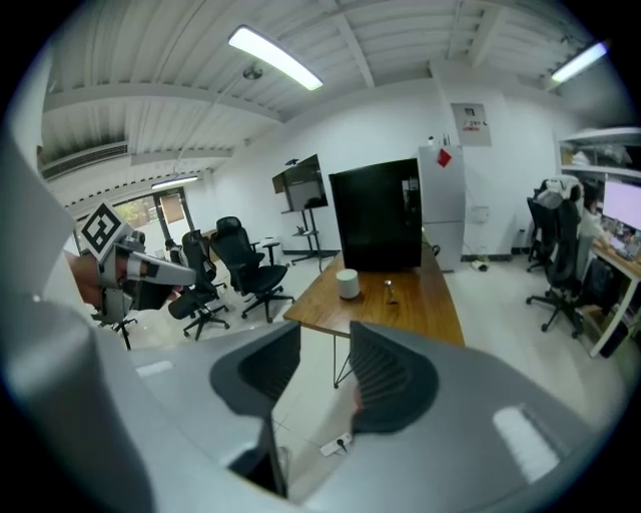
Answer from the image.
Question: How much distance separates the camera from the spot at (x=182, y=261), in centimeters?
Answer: 180 centimeters

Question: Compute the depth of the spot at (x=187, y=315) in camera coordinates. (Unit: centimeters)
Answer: 118 centimeters

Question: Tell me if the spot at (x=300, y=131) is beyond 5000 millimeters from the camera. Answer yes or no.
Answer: no

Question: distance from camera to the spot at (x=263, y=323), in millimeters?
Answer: 1496 millimeters

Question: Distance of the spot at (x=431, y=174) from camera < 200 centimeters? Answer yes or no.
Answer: yes

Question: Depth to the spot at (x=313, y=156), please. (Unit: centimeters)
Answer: 177 centimeters

